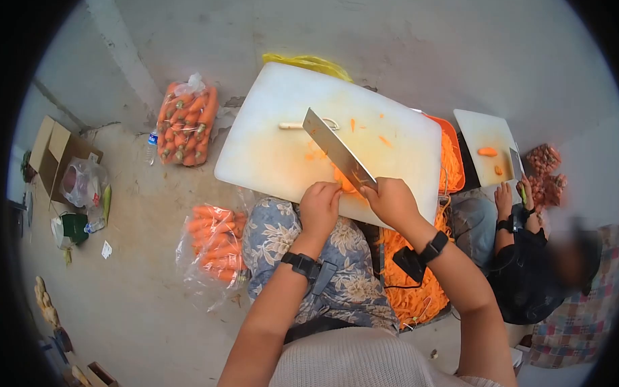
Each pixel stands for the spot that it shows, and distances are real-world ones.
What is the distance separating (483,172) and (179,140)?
122.3 cm

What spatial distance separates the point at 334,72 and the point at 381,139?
0.356 m

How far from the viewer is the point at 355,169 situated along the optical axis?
0.370 m

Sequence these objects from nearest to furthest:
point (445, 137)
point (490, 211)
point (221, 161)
point (221, 161) < point (490, 211) < point (445, 137)

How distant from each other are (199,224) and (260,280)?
0.337m

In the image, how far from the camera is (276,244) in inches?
15.24

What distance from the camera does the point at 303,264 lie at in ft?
1.167

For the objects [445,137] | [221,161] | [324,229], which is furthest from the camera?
[445,137]

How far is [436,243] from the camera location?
27.1cm

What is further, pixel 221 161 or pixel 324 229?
pixel 221 161

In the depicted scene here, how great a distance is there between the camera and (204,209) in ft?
2.072

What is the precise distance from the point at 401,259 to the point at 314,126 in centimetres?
28.7

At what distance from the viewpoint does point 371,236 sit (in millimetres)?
697

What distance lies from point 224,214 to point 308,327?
0.438 meters

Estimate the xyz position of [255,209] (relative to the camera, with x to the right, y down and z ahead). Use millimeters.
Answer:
(-111, 32, 420)

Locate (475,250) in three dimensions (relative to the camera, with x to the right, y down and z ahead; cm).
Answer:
(59.9, 19.9, 55.0)

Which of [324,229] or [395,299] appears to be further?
[395,299]

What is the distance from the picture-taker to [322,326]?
37.7 centimetres

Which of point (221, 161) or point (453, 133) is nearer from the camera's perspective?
point (221, 161)

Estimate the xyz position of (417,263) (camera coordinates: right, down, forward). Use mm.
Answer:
(178, 115, 295)

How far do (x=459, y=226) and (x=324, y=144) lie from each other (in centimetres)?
62.4

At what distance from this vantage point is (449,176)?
24.83 inches

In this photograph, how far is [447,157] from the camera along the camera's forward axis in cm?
61.4
